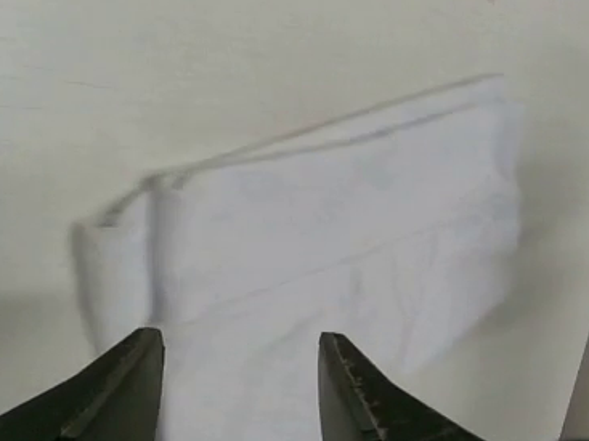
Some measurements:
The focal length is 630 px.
Please verify whether the lens is less than 180 mm from the surface at <119, 393>. (Y/N)
=> Y
i need the depth for the surface at <512, 427>
Use a full sentence.
=> The surface at <512, 427> sits 673 mm from the camera.
Which is closer: the surface at <21, 400>, the surface at <31, 420>? Use a full sentence.
=> In the depth comparison of the surface at <21, 400> and the surface at <31, 420>, the closer one is the surface at <31, 420>.
checking depth order, the surface at <299, 40> or the surface at <180, 34> nearer the camera? Use a full sentence.
=> When the surface at <299, 40> and the surface at <180, 34> are compared by distance to the camera, the closer is the surface at <180, 34>.
depth of the surface at <199, 220>
Use a full sentence.
=> The surface at <199, 220> has a depth from the camera of 278 mm.
